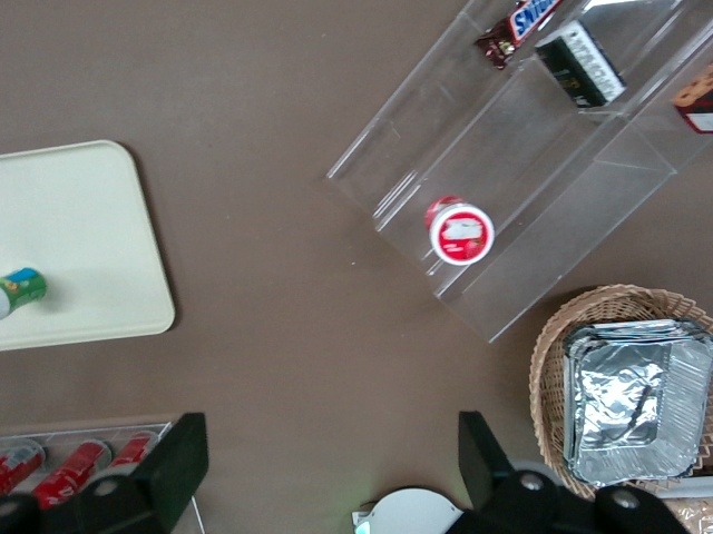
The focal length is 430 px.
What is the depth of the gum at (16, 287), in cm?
58.2
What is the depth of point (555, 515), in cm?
8.7
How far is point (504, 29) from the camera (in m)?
0.44
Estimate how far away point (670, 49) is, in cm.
47.3
